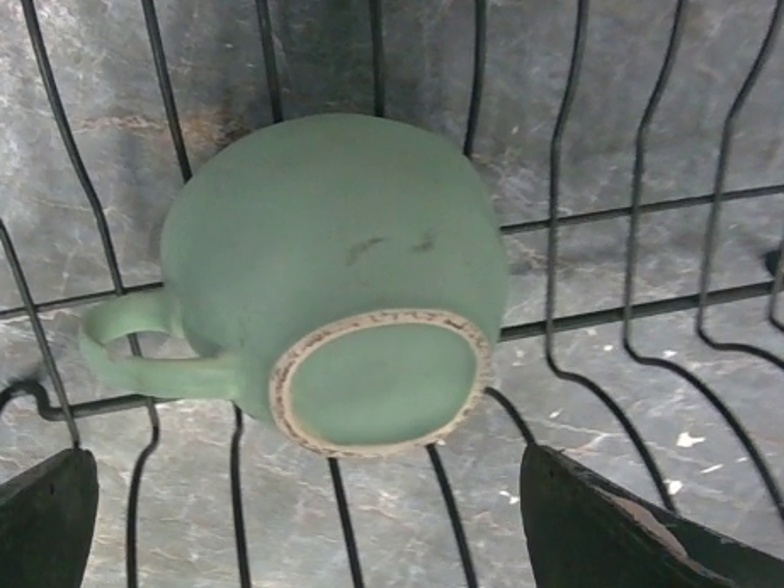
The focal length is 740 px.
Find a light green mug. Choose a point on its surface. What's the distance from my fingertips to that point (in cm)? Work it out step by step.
Where the fingertips would meet: at (305, 466), depth ≈ 14.9 cm
Light green mug: at (332, 254), depth ≈ 15.7 cm
Ahead = object depth − fingertip depth = 15.7 − 14.9 = 0.8 cm
Right of the fingertips ≈ 0.6 cm
Down from the fingertips ≈ -4.4 cm
Total distance = √(ahead² + right² + down²) = √(0.8² + 0.6² + (-4.4)²) = 4.5 cm
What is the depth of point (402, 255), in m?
0.158
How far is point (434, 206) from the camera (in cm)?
16.6
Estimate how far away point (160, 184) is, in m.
0.222
